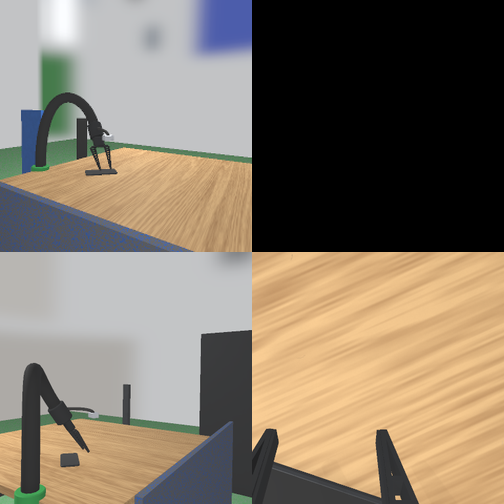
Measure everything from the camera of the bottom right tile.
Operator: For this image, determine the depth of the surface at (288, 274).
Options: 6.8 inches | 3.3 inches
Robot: 6.8 inches
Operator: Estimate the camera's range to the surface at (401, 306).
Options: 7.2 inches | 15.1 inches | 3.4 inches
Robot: 7.2 inches
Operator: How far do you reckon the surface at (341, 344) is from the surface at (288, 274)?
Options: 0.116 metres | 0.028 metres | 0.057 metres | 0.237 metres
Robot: 0.057 metres
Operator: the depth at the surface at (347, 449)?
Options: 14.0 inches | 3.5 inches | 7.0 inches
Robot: 7.0 inches
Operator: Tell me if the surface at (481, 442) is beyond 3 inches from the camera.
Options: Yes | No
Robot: Yes
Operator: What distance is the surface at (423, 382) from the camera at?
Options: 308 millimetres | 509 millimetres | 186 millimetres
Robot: 186 millimetres
